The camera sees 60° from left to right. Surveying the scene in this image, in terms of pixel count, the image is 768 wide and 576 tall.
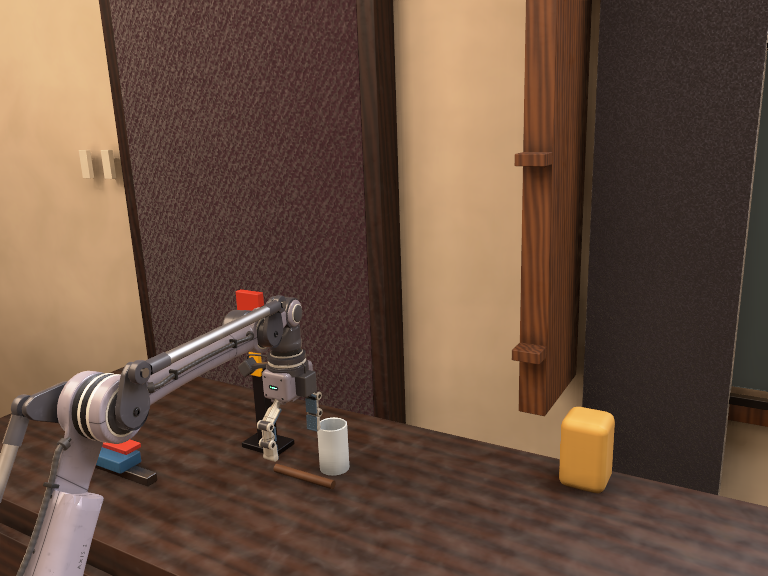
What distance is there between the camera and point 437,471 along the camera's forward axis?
1.239 meters

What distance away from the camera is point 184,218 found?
6.982ft

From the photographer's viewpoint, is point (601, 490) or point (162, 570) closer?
point (162, 570)

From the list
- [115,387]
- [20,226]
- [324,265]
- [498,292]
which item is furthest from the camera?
[20,226]

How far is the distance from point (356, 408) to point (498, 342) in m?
0.474

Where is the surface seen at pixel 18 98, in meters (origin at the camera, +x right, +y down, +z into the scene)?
(-1.407, -0.730, 2.565)

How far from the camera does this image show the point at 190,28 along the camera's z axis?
1927 millimetres

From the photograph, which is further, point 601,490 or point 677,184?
point 677,184

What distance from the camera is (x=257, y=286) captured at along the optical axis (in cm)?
204.1

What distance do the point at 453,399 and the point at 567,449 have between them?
2.516ft

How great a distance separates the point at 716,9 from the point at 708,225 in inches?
15.93

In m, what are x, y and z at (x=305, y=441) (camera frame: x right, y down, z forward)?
(-0.161, 0.316, 1.370)

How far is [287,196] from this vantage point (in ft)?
6.227

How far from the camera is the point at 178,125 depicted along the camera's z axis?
2.043 metres

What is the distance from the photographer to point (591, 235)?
1453 millimetres

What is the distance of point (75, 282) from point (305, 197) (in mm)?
1314

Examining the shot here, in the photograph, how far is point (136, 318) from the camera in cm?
253.0

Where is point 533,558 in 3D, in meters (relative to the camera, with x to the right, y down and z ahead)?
(0.223, 0.403, 0.993)

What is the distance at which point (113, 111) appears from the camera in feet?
7.603

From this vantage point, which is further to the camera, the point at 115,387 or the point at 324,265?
the point at 324,265

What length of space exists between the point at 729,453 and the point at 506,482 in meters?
0.689

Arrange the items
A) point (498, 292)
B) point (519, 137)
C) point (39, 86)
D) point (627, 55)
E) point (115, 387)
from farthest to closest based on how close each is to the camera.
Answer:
point (39, 86) > point (498, 292) > point (519, 137) > point (627, 55) > point (115, 387)

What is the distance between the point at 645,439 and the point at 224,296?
1.300 metres
